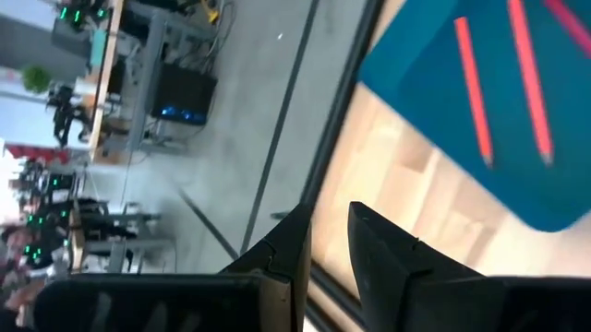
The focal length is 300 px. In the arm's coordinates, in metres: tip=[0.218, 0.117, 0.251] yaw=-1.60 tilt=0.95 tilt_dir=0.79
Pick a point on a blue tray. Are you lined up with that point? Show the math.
Blue tray: pixel (411, 69)
Spot straight below the gripper: (506, 232)
Error right in the picture ≈ -0.073 m
Error up in the picture ≈ 0.207 m
Picture right, in the arm's axes = (cos(yaw), sin(yaw)) = (cos(-1.60), sin(-1.60)) = (-0.029, -1.000)
Picture up, in the arm's axes = (-sin(yaw), cos(yaw)) = (1.000, -0.029)
Move = error right · picture right + error up · picture up = -0.073 · (-0.029, -1.000) + 0.207 · (1.000, -0.029) = (0.209, 0.067) m
Target = tip + move = (0.218, 0.117) + (0.209, 0.067) = (0.427, 0.184) m
Length of the move = √(0.209² + 0.067²) = 0.219 m
Lined up (within 0.02 m)? 0.219 ≥ 0.02, so no
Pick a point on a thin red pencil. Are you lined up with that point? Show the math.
Thin red pencil: pixel (463, 28)
Spot straight below the gripper: (506, 232)
Error right in the picture ≈ -0.007 m
Error up in the picture ≈ 0.230 m
Picture right, in the arm's axes = (cos(yaw), sin(yaw)) = (cos(-1.60), sin(-1.60)) = (-0.029, -1.000)
Picture up, in the arm's axes = (-sin(yaw), cos(yaw)) = (1.000, -0.029)
Move = error right · picture right + error up · picture up = -0.007 · (-0.029, -1.000) + 0.230 · (1.000, -0.029) = (0.230, 0.000) m
Target = tip + move = (0.218, 0.117) + (0.230, 0.000) = (0.448, 0.117) m
Length of the move = √(0.230² + 0.000²) = 0.230 m
Lined up (within 0.02 m)? 0.230 ≥ 0.02, so no
